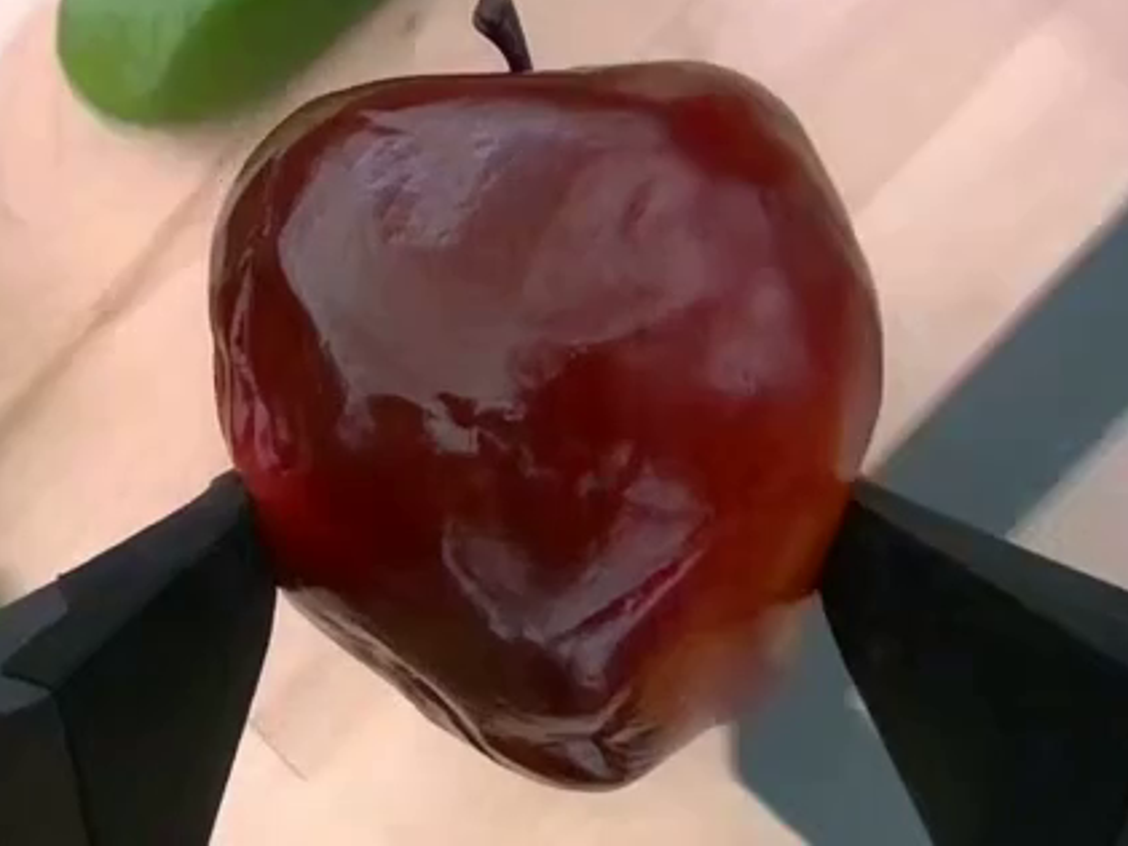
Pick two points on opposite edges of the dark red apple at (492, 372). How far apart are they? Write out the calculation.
True size ≈ 7.2 cm
Endpoints: (211, 268), (842, 502)
Size in pixels = √((842 - 211)² + (502 - 268)²) = 673 px
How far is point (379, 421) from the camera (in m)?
0.085
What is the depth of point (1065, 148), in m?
0.149
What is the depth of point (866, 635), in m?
0.093
